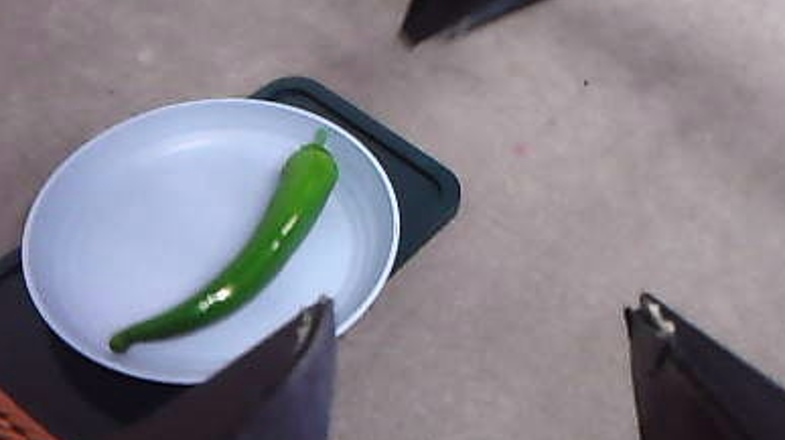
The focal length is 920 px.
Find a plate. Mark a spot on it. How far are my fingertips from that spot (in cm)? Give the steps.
Where the fingertips would meet: at (485, 329), depth ≈ 13.3 cm
Plate: at (149, 211), depth ≈ 55.4 cm
Forward = object depth - fingertip depth = 55.4 - 13.3 = 42.1 cm
Right of the fingertips ≈ -20.2 cm
Down from the fingertips ≈ 1.4 cm
Straight-line distance = √(forward² + right² + down²) = √(42.1² + (-20.2)² + 1.4²) = 46.7 cm
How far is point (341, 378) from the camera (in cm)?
49.8
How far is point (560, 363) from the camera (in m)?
0.519
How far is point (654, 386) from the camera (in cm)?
10.8
